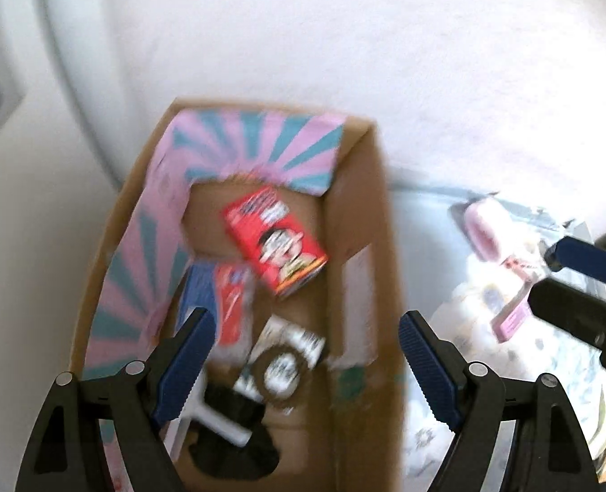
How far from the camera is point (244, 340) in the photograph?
0.650 feet

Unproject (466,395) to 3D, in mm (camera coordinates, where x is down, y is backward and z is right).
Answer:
(41, -59, 46)

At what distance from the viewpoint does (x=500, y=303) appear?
253 mm

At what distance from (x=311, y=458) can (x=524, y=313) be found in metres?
0.285

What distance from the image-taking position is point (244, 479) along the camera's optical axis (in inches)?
5.69

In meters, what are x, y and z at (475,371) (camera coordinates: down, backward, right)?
(0.036, -0.064, 0.051)

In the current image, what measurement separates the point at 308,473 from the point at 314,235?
208 millimetres

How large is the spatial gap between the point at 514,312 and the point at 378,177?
0.787ft

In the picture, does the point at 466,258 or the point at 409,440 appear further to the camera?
the point at 466,258

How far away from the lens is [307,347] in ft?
0.650

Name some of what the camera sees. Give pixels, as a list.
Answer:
- cardboard box (362, 243)
- red packet (274, 243)
- blue-and-red packet (223, 306)

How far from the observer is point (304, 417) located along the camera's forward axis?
18.2 centimetres

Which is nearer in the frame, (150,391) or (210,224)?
(150,391)

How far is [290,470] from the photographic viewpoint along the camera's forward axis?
0.159 meters

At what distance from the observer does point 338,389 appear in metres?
0.182

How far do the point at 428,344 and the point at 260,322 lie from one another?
155 millimetres

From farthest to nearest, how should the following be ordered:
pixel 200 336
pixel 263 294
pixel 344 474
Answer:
pixel 263 294
pixel 344 474
pixel 200 336

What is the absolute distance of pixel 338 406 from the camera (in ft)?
0.584
